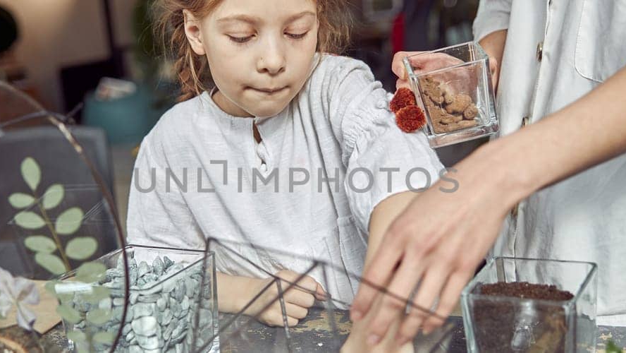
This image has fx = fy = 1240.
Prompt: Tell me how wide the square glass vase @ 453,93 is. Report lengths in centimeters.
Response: In reality, the square glass vase @ 453,93 is 8 cm wide.

